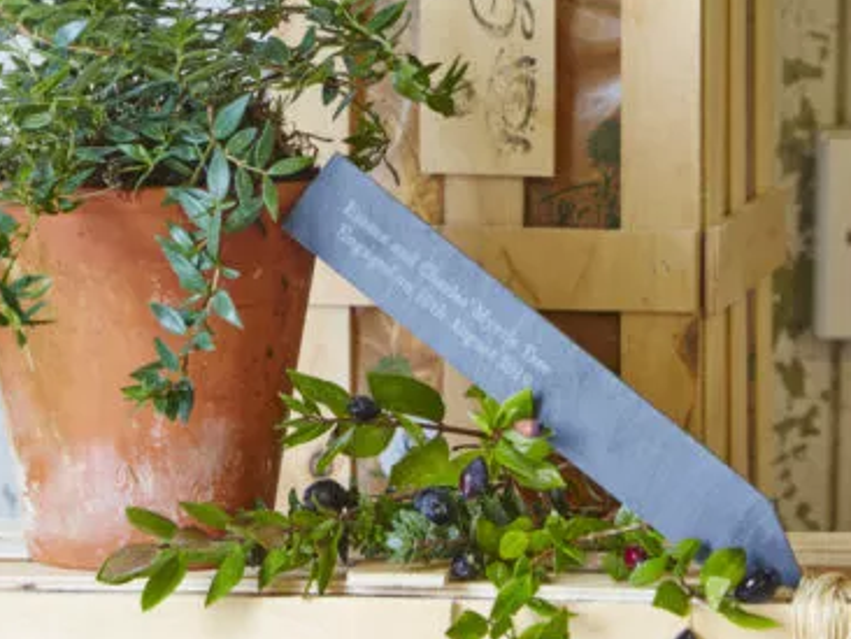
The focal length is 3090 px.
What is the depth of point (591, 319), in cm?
137.2
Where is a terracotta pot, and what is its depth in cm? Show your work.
Position in the image: (105, 354)
Edge pixels: (96, 563), (161, 191)
Apparent span = √((161 − 96)² + (563 − 191)²) = 378 px
Actual span ≈ 14.7 cm
Depth = focal length × actual span / apparent span = 3090 × 14.7 / 378 = 120.2 cm
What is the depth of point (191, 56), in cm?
118.0
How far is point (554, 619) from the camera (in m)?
1.134
